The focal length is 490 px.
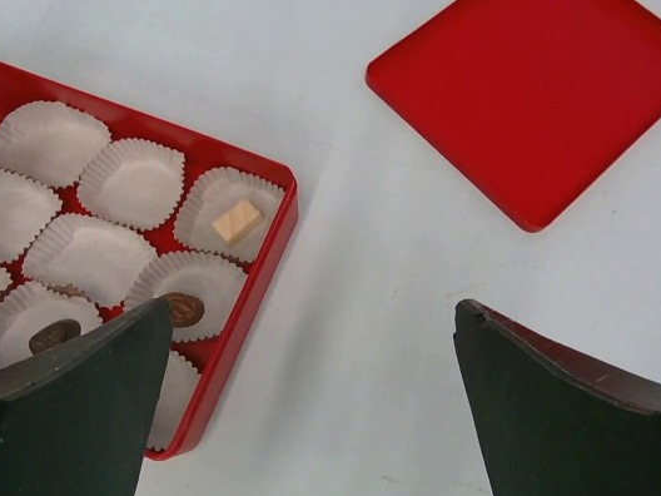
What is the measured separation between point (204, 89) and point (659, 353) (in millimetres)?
413

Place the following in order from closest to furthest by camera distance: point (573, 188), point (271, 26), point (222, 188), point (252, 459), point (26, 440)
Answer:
point (26, 440), point (252, 459), point (222, 188), point (573, 188), point (271, 26)

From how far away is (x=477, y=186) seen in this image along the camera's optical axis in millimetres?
397

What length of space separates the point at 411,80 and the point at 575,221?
178 millimetres

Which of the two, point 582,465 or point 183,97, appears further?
point 183,97

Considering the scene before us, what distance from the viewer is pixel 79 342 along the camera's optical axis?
0.345 ft

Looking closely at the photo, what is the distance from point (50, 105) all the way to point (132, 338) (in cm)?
34.2

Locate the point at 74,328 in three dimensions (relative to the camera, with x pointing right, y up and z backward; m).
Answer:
(-0.181, -0.057, -0.338)

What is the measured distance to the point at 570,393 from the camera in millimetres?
82

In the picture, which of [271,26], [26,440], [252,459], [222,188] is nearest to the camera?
[26,440]

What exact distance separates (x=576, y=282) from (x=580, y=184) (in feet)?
0.272

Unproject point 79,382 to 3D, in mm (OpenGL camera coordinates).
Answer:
(-48, -26, -91)

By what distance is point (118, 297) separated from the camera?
0.343 m

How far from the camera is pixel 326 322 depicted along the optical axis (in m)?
0.357

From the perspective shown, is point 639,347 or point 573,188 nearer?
point 639,347

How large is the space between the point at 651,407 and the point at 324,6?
0.461m

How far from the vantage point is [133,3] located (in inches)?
17.68

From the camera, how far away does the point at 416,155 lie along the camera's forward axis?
406 millimetres

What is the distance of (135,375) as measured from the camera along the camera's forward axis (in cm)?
11.9

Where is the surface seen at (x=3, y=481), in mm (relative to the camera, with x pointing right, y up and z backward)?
(-48, -34, -68)

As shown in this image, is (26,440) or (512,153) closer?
(26,440)

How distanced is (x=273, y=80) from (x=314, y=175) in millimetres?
99

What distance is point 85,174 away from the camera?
1.193 ft
